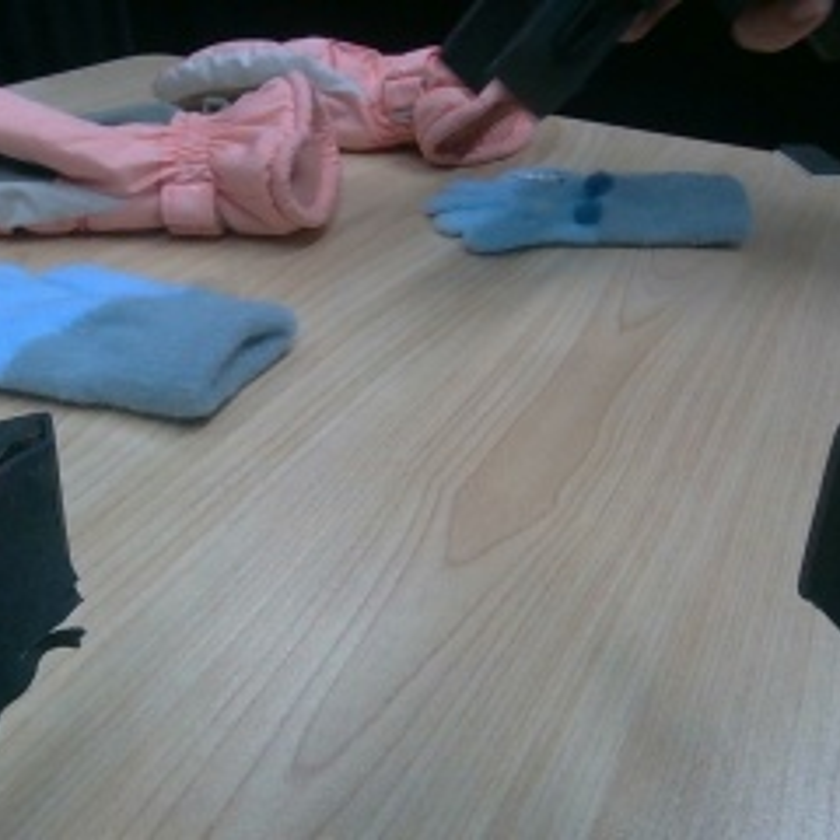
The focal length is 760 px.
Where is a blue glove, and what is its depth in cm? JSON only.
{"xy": [530, 208], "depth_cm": 33.3}
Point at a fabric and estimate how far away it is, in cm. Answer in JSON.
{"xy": [232, 169], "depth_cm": 29.1}
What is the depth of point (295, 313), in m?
0.27
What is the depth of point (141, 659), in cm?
15.3
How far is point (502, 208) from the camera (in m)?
0.33
